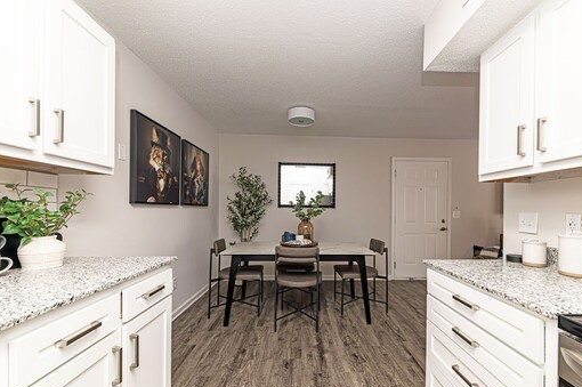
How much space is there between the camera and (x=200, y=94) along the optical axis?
3.39 meters

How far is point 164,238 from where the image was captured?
3012 millimetres

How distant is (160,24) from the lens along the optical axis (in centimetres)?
216

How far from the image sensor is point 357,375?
2024 millimetres

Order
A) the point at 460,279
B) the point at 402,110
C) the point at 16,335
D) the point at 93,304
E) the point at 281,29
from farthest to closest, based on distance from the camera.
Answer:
the point at 402,110, the point at 281,29, the point at 460,279, the point at 93,304, the point at 16,335

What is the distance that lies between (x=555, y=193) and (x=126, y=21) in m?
2.88

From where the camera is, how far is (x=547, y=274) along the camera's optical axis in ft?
4.27

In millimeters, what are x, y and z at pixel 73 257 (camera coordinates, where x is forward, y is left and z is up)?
(1780, 1239, -376)

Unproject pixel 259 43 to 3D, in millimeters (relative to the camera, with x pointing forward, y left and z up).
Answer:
(2316, 221, 1112)

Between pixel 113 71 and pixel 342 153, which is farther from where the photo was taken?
pixel 342 153

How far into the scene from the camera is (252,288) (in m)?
4.40

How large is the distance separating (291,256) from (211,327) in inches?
42.9

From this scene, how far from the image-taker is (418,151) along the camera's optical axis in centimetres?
505

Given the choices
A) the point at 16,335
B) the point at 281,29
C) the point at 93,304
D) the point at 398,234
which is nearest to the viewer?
the point at 16,335

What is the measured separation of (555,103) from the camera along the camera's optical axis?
122 cm

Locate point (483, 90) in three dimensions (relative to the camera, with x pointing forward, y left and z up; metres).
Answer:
(1.74, -1.16, 0.61)

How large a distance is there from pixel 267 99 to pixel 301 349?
8.59ft

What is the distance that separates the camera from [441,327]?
151 centimetres

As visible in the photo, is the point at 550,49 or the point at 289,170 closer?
the point at 550,49

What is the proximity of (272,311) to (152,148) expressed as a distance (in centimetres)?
211

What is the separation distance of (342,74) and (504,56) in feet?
4.71

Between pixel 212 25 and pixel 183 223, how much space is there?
2.14m

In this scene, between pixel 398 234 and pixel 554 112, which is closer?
pixel 554 112
